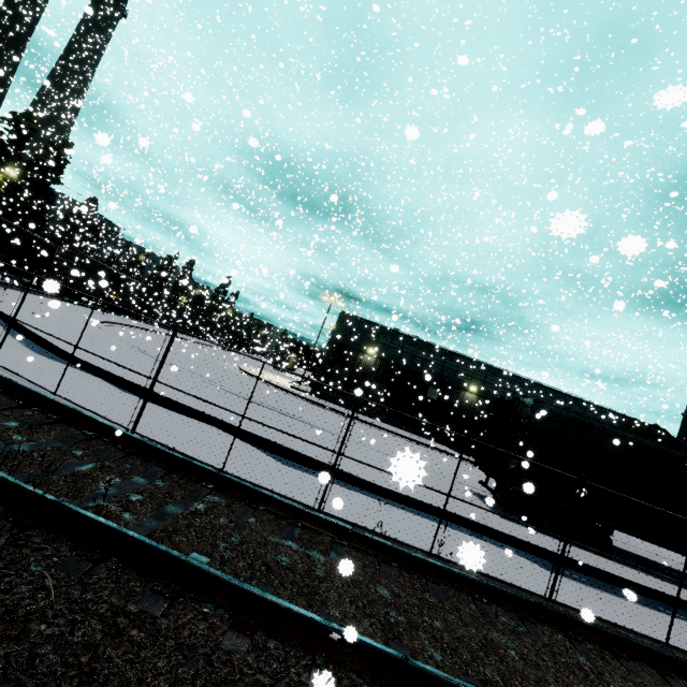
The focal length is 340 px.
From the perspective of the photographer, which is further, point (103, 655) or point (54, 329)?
point (54, 329)

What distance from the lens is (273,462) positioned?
7.88 metres

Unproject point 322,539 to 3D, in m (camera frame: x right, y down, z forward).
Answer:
(-0.29, 2.69, 4.72)

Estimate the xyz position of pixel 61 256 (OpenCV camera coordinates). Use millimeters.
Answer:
(-28275, -8779, 34469)

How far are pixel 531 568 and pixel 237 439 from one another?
7.24 m

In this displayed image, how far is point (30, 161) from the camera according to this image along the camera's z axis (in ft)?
121

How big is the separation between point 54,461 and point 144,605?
2.67 meters

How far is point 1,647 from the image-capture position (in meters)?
2.06

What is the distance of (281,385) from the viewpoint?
28.5 meters

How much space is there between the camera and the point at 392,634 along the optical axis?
11.0 feet

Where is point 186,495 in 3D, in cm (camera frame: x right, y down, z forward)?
(-208, 201, 455)

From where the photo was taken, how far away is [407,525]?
22.8ft

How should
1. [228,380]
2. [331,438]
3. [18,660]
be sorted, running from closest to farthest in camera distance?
[18,660] < [331,438] < [228,380]

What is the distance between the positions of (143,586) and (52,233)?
62.0m

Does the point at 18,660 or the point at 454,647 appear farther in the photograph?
the point at 454,647

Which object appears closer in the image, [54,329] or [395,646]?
[395,646]

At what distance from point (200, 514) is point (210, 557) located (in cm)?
84

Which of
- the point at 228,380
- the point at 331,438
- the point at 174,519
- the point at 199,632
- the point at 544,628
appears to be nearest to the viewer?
the point at 199,632

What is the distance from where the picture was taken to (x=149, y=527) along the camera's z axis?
362 centimetres

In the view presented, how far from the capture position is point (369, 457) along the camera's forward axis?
38.5 feet

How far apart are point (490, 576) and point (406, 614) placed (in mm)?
2850

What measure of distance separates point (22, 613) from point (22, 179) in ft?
170

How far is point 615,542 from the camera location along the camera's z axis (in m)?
13.2
